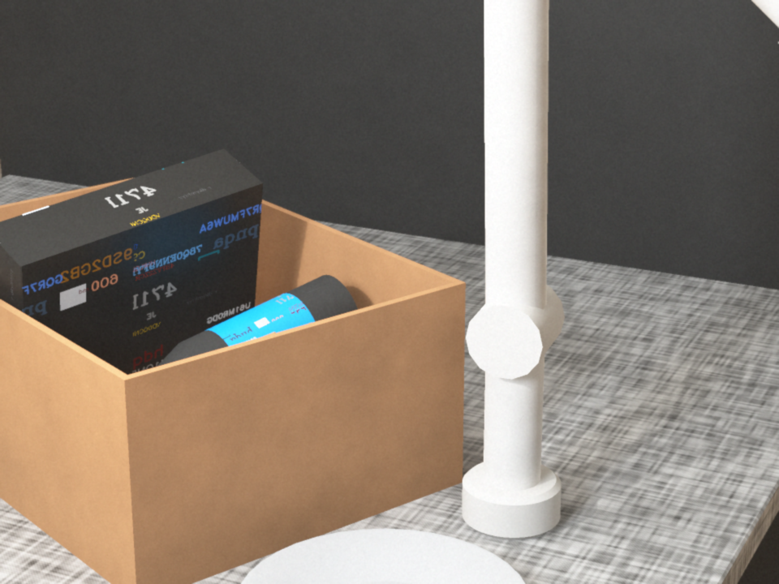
Report the depth value at the point at (476, 495).
A) 130 centimeters
B) 254 centimeters
Answer: A)
I'm trying to tell which is farther from the camera, the point at (96, 395) or the point at (730, 281).
A) the point at (96, 395)
B) the point at (730, 281)
Answer: B)
Estimate how far from the lens the box at (139, 259) is.
A) 221 centimeters
B) 134 centimeters
Answer: B)
Is it more than 60 centimeters from the camera to the point at (103, 510)?
A) Yes
B) No
Answer: A)
From the point at (730, 281), how far is the box at (139, 259)?
A) 73 centimeters
B) 241 centimeters
C) 162 centimeters
D) 109 centimeters
Answer: A)
Not the pixel distance, the real one: how far is the point at (96, 395) from the point at (441, 385)?
A) 56 centimeters
B) 78 centimeters
C) 40 centimeters
D) 29 centimeters
Answer: D)
